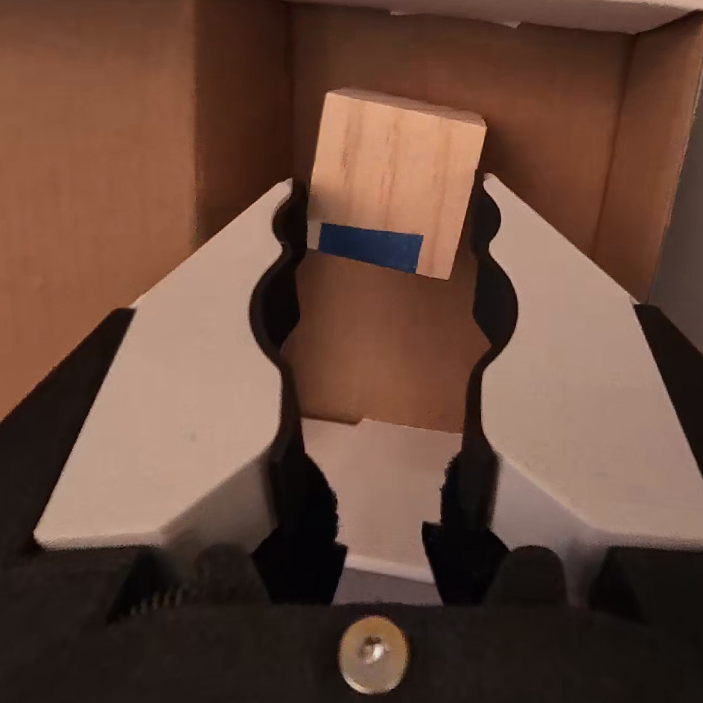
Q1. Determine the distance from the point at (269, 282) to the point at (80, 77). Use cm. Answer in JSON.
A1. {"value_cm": 7}

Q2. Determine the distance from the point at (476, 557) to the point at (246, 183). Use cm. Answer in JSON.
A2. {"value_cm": 12}

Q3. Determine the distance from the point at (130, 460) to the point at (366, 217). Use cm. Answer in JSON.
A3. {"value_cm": 9}

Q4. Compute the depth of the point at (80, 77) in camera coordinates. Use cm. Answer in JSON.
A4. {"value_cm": 13}

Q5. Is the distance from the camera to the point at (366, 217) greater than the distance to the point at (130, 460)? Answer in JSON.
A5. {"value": true}

